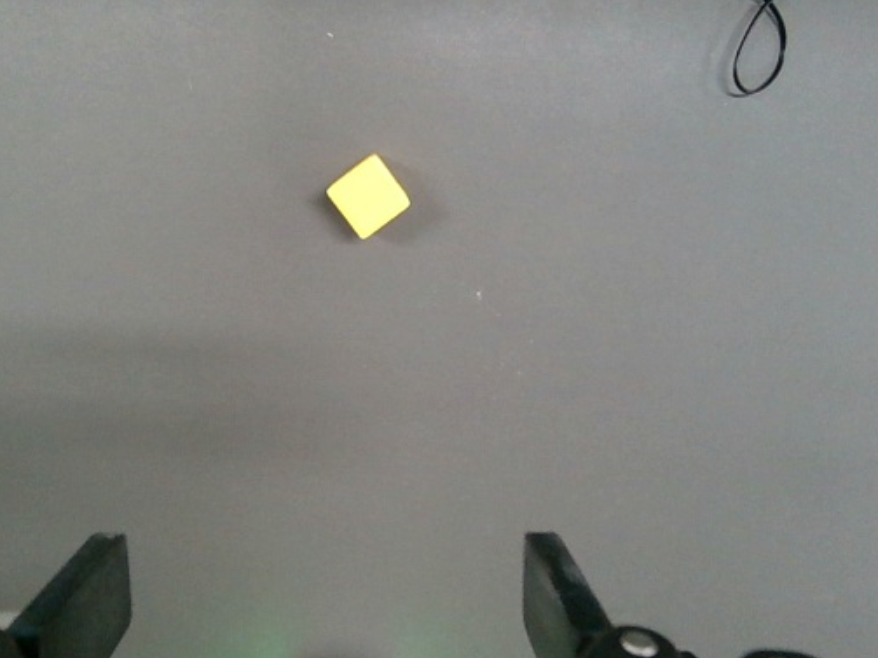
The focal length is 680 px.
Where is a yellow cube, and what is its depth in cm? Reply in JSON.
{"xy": [365, 194], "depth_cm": 54.7}
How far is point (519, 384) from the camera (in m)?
0.64
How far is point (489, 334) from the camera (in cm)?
62.4
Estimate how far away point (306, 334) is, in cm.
62.8
